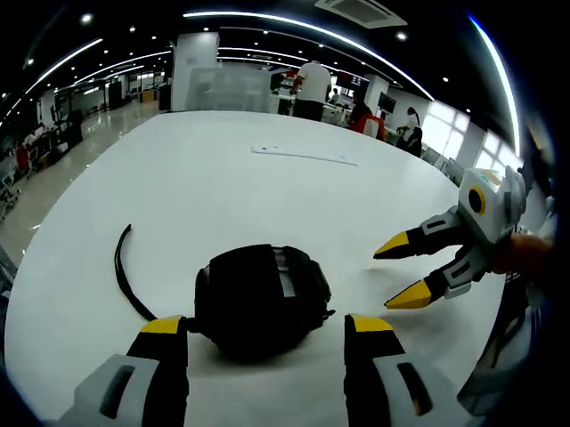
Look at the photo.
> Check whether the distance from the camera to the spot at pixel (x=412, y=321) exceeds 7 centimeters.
Yes
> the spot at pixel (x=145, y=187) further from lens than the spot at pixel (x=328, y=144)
No
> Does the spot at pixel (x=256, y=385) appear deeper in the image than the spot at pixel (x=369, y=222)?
No
